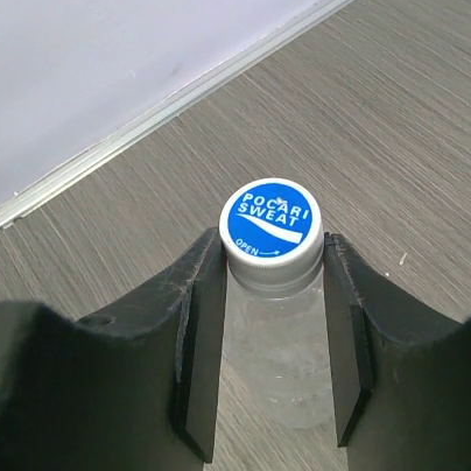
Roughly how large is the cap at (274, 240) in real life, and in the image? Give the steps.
True span: about 3.4 cm
Endpoints: (259, 180), (288, 295)
Span in the image = sqrt((288 - 259)^2 + (295 - 180)^2) = 119 px
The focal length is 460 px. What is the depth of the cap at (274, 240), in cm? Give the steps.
Depth = focal length * true span / span in the image = 460 * 3.4 / 119 = 13.1 cm
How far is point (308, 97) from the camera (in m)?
0.432
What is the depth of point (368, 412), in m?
0.076
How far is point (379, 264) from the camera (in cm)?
34.1
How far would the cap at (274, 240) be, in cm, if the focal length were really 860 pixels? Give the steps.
Depth = focal length * true span / span in the image = 860 * 3.4 / 119 = 24.6 cm
